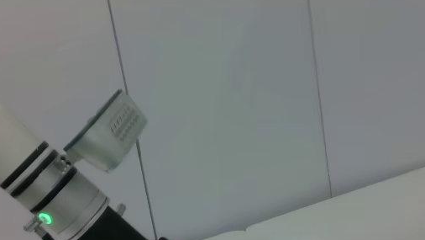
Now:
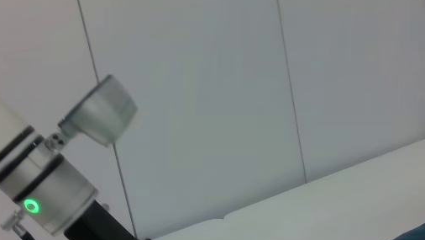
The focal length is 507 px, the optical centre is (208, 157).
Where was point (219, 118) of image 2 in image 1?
[245, 127]
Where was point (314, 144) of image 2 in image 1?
[341, 157]
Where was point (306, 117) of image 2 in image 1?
[334, 129]
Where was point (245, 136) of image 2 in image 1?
[270, 147]
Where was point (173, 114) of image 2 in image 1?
[198, 121]
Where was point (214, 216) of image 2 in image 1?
[235, 226]
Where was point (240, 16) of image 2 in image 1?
[271, 25]
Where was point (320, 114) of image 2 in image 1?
[349, 127]
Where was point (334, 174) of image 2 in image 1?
[361, 189]
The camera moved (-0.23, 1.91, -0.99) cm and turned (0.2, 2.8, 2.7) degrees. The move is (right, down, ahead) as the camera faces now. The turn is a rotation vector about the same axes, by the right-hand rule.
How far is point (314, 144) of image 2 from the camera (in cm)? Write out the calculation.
Match in image 1: (341, 157)
Lens distortion: small
Corrected for the turn = (341, 157) rotated by (-0.2, -2.8, -2.7) degrees = (315, 153)
Disparity in y = 153 − 144 = 9 px, too small to triangulate
Depth by eye ≈ 108.4 cm
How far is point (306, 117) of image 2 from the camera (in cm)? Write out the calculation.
Match in image 1: (334, 129)
Lens distortion: small
Corrected for the turn = (334, 129) rotated by (-0.2, -2.8, -2.7) degrees = (307, 126)
Disparity in y = 126 − 117 = 9 px, too small to triangulate
Depth by eye ≈ 106.4 cm
